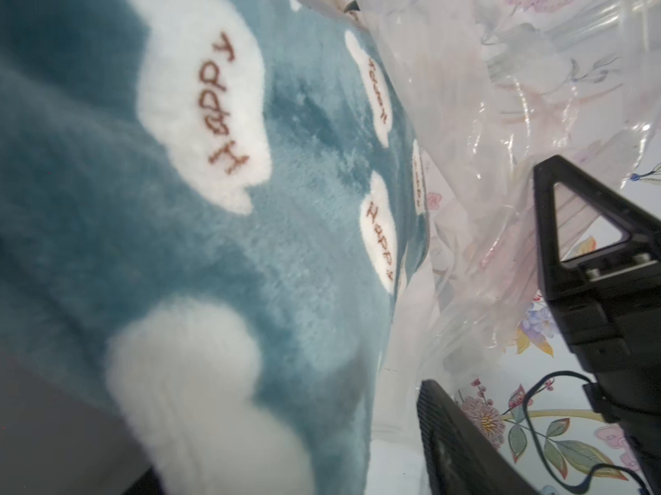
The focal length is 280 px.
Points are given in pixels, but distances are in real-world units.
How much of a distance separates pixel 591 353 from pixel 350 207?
0.14 meters

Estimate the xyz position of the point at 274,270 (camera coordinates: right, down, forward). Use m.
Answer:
(-0.017, 0.006, 0.084)

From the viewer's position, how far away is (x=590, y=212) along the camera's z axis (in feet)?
0.53

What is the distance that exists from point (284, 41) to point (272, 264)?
3.14 inches

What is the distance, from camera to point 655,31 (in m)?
0.51

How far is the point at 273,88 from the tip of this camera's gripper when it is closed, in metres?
0.10

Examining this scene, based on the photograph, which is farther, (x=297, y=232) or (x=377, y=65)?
(x=377, y=65)

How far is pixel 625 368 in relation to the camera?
0.424 feet

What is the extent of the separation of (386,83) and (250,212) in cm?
15.5

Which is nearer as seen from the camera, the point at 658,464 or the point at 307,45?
the point at 307,45

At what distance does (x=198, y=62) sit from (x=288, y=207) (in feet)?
0.15

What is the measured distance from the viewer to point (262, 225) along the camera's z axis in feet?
0.28

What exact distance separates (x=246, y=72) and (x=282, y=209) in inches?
1.64

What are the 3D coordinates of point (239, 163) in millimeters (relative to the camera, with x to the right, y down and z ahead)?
(-27, -23, 82)

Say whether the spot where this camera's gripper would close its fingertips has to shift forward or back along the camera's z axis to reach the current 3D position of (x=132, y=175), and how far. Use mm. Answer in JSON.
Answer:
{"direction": "back", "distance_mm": 36}

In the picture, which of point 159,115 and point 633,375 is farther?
point 633,375

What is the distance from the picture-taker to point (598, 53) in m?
0.55

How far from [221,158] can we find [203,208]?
0.01m

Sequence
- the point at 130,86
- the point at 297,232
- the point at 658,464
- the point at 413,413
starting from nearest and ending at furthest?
the point at 130,86 → the point at 297,232 → the point at 658,464 → the point at 413,413

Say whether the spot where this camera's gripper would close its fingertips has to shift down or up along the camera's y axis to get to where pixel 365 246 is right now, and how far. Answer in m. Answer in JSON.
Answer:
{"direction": "up", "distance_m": 0.049}

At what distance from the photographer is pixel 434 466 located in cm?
8.4

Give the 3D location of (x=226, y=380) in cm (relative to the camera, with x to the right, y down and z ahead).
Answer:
(-2.6, 3.1, 7.0)

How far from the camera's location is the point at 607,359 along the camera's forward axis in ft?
0.43

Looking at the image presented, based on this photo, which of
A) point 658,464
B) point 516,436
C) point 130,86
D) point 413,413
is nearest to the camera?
point 130,86

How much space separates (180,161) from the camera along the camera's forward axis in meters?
0.07

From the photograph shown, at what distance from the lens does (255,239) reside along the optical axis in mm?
81

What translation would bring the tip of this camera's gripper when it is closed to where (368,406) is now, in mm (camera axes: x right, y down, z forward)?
(13, 7, 8)
